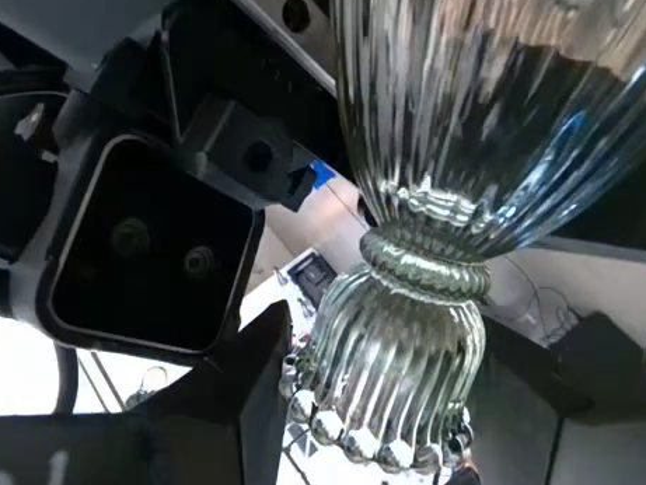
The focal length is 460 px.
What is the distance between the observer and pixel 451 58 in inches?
2.70

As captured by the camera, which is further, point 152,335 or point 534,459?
point 152,335

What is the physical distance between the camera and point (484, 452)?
0.082 meters

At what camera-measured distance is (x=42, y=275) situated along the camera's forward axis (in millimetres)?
82

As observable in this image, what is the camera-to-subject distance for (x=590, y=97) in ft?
0.220

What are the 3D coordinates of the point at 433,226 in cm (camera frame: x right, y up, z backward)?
(2.0, 0.3, -8.3)

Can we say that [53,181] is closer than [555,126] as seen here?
No

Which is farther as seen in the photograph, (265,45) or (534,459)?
(265,45)

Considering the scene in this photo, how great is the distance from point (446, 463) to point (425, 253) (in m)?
0.039

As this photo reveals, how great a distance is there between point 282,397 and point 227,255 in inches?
1.45

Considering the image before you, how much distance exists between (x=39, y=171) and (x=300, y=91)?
0.055 m

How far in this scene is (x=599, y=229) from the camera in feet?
0.285

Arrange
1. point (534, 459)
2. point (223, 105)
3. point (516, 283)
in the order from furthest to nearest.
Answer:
point (516, 283), point (223, 105), point (534, 459)

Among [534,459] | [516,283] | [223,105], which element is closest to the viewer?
[534,459]

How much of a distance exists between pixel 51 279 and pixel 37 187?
2.0 cm

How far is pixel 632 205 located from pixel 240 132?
0.251 feet

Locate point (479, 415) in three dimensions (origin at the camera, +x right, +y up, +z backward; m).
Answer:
(0.029, -0.032, -0.083)

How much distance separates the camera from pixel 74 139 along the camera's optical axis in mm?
89

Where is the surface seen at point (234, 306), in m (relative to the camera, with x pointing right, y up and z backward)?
(-0.021, -0.015, -0.110)

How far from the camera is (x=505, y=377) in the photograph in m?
0.073

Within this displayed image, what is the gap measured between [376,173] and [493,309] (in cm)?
295.3

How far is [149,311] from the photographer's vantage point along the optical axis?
3.82 inches

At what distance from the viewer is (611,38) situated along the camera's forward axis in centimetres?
6.1
